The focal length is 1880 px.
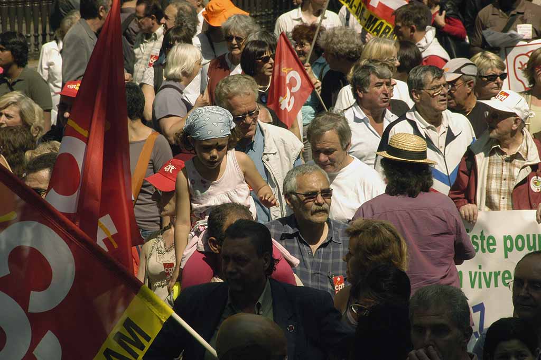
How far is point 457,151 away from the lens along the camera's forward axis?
16.5 metres

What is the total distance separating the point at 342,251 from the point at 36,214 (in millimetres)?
3971

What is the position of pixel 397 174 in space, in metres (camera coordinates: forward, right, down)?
(13.06, 0.88, -0.04)

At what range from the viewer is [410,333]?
876 cm

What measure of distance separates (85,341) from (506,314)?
22.0ft

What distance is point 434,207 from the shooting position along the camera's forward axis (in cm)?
1270

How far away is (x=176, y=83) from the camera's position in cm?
1827

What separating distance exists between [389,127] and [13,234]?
7748mm

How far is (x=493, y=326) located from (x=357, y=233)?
2.48m

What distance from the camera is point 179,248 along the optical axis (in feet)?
41.7

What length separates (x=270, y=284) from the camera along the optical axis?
31.7ft

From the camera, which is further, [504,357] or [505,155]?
[505,155]

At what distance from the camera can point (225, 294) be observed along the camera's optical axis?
948 centimetres

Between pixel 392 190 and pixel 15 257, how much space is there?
15.0ft

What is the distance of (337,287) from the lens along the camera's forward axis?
40.3 ft

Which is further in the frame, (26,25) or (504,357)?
(26,25)

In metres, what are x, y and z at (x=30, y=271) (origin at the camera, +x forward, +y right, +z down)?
(8.92, -1.14, 0.44)

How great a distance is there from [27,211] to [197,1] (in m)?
16.5

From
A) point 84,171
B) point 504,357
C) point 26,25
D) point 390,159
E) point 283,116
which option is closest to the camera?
point 504,357

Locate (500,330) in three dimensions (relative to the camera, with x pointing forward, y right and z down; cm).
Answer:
(888, 109, 71)

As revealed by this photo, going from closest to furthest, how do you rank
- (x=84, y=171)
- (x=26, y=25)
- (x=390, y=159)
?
1. (x=84, y=171)
2. (x=390, y=159)
3. (x=26, y=25)

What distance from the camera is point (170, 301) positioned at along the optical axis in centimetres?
1241
